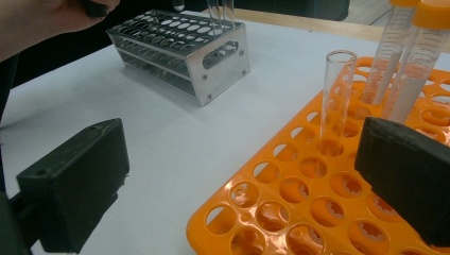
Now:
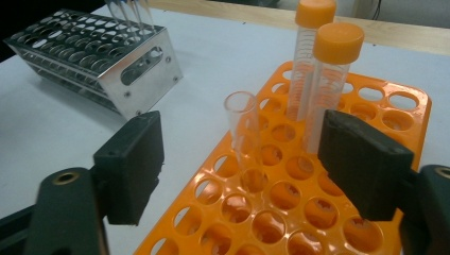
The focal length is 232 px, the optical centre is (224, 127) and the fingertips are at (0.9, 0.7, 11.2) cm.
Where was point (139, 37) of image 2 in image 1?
[220, 30]
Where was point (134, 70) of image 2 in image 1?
[212, 58]
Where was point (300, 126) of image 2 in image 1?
[377, 109]
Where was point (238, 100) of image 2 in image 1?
[341, 56]
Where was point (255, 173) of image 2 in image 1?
[332, 144]
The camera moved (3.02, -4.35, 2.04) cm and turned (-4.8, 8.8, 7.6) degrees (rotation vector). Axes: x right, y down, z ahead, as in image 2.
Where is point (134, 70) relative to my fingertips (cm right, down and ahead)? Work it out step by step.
In image 1: (212, 58)
Lens distortion: small
Without the rotation = (212, 58) rotated by (4.8, -8.8, -7.6) degrees = (164, 39)
Disparity in y = 39 − 70 = -31 px
Pixels from centre = 39 − 127 = -88 px
Depth = (focal length × move down − pixels from centre × move ahead) ÷ disparity = (232 × (-4.35) − (-88) × 2.04) ÷ (-31) = (-1009.2 − (-179.52)) ÷ (-31) = -829.68 ÷ (-31) = 26.8 cm
Right of the camera = (x − centre x) × depth ÷ focal length = (134 − 224) × 26.8 ÷ 232 = -10.4 cm
Down from the camera = (y − centre y) × depth ÷ focal length = (70 − 127) × 26.8 ÷ 232 = -6.6 cm
From the fingertips = (right, down, depth) − fingertips = (-10.4, -6.6, 26.8) − (0.9, 0.7, 11.2) = (-11.3, -7.3, 15.6) cm
Between the fingers? no
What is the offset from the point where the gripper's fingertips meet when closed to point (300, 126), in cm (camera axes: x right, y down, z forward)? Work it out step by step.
In image 1: (377, 109)
Lens distortion: small
Without the rotation = (377, 109) rotated by (4.8, -8.8, -7.6) degrees = (327, 75)
Disparity in y = 75 − 126 = -51 px
Pixels from centre = 75 − 127 = -52 px
Depth = (focal length × move down − pixels from centre × move ahead) ÷ disparity = (232 × (-4.35) − (-52) × 2.04) ÷ (-51) = (-1009.2 − (-106.08)) ÷ (-51) = -903.12 ÷ (-51) = 17.7 cm
Right of the camera = (x − centre x) × depth ÷ focal length = (300 − 224) × 17.7 ÷ 232 = 5.8 cm
Down from the camera = (y − centre y) × depth ÷ focal length = (126 − 127) × 17.7 ÷ 232 = -0.1 cm
From the fingertips = (right, down, depth) − fingertips = (5.8, -0.1, 17.7) − (0.9, 0.7, 11.2) = (4.9, -0.8, 6.5) cm
Between the fingers? no
